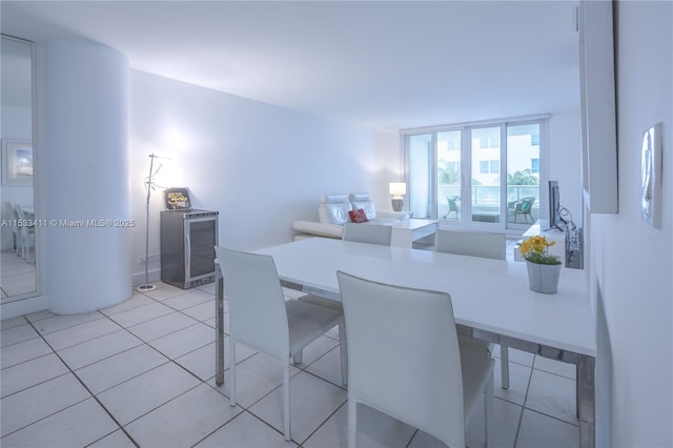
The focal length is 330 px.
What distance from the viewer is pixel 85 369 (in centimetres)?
210

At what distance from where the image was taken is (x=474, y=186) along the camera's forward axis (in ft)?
23.1

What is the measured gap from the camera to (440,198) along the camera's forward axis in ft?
24.7

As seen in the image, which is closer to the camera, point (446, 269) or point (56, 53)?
point (446, 269)

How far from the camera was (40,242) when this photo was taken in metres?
3.12

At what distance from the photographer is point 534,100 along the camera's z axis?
509 centimetres

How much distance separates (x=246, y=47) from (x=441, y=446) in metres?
3.28

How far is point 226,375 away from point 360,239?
127cm

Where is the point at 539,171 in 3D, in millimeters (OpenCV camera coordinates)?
(3856, -986, 6340)

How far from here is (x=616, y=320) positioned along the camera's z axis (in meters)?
0.83

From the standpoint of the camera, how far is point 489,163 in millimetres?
6875

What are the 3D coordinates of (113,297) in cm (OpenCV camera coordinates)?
(-214, 70, 320)

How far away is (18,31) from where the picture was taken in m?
2.78

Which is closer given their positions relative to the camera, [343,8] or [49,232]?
[343,8]

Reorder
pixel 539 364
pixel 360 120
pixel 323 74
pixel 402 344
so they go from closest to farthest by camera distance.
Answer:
1. pixel 402 344
2. pixel 539 364
3. pixel 323 74
4. pixel 360 120

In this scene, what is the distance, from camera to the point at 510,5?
2.44m

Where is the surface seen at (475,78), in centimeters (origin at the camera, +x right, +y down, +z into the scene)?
(167, -175, 402)

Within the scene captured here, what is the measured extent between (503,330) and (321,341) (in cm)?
170

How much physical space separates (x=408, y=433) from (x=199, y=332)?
1770mm

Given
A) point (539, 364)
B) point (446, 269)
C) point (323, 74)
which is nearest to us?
point (446, 269)

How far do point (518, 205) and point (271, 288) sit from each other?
6521 millimetres

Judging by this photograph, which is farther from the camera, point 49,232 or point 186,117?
point 186,117

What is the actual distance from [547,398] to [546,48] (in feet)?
10.1
